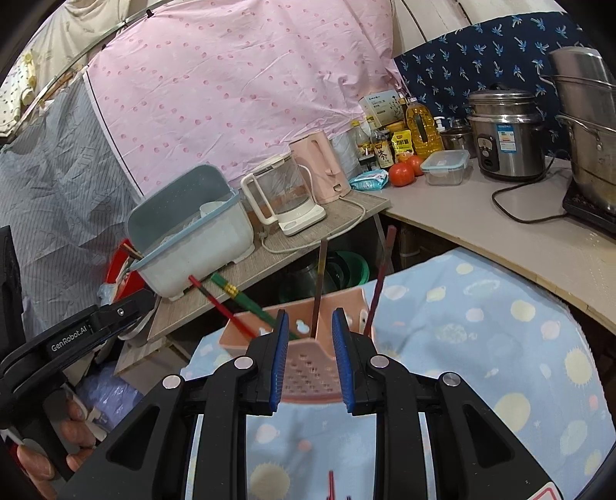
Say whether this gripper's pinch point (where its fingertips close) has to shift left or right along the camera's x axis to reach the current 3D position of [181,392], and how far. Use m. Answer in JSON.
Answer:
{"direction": "left", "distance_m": 0.042}

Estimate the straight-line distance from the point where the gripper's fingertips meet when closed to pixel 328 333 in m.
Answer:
0.179

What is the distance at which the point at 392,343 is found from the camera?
340 mm

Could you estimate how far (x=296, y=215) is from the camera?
2.355ft

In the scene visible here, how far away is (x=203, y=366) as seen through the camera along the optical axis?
462mm

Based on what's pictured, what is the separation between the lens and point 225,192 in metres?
0.733

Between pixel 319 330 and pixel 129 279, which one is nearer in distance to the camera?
pixel 319 330

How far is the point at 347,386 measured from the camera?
0.072 m

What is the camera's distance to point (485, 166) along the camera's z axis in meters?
0.519

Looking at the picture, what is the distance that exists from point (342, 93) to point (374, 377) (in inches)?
44.37

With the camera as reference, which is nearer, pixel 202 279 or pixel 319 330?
pixel 319 330

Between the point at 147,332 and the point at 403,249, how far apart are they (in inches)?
39.03

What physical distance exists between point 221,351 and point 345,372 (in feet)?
1.613

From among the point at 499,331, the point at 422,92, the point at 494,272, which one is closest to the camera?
the point at 499,331

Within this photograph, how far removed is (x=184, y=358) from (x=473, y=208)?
962 millimetres

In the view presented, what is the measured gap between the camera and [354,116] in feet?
3.045

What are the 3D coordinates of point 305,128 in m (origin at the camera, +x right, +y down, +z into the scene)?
(-0.016, -0.526, 0.865)

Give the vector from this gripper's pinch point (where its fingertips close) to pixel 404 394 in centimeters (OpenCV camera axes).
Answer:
(2.7, 0.5, -7.0)

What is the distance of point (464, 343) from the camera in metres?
0.276

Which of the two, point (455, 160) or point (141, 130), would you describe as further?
point (141, 130)

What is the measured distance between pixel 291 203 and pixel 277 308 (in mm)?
481

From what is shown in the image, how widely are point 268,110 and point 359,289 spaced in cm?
82.1

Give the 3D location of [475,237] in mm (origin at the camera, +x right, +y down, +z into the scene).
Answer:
(331, -42, 393)

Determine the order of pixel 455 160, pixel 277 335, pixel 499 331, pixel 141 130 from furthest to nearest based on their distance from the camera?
pixel 141 130 > pixel 455 160 > pixel 499 331 > pixel 277 335

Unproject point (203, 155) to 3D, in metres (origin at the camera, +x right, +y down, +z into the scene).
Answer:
(-0.394, -0.382, 0.764)

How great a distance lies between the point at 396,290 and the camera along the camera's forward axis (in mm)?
439

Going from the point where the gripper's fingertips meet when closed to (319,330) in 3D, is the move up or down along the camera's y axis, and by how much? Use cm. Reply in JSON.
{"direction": "down", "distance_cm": 4.9}
